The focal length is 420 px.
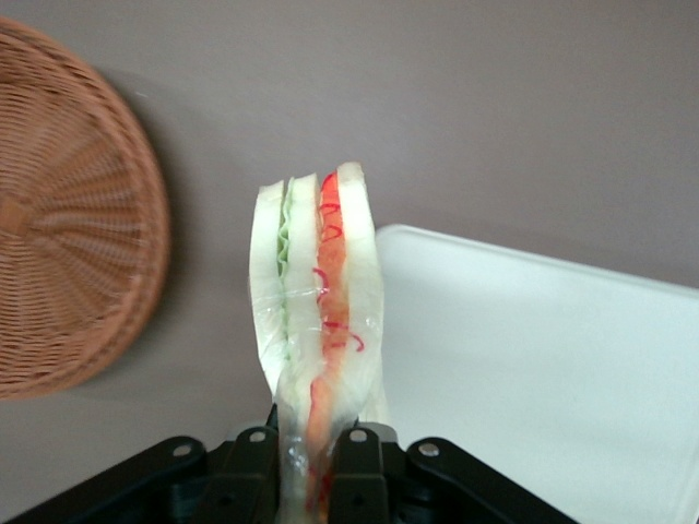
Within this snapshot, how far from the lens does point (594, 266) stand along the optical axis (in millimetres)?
380

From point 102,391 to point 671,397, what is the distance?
54.0 centimetres

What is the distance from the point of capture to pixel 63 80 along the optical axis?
0.310 metres

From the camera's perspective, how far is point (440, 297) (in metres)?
0.384

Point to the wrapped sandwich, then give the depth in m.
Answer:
[318,318], 0.147 m

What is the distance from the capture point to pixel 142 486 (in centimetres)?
9.6

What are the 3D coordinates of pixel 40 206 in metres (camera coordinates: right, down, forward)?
(-0.266, -0.052, 0.359)

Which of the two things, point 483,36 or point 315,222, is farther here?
point 483,36

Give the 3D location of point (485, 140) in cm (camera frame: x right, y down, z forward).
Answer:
(11.5, -11.0, 36.4)

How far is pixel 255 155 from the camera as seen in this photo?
0.365 metres

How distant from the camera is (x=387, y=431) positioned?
0.128m

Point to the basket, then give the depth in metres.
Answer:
(66, 230), 0.362 metres

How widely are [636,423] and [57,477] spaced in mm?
564

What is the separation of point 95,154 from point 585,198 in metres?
0.422

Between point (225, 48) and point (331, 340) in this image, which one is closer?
point (331, 340)

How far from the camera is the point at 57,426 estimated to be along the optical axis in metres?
0.404

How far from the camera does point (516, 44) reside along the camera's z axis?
0.352 metres

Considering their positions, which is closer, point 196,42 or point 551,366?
point 196,42

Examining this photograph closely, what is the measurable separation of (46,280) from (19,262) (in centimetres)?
2.7

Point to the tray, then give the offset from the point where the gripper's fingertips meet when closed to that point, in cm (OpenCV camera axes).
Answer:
(534, 359), offset (18.2, 3.3, 23.0)
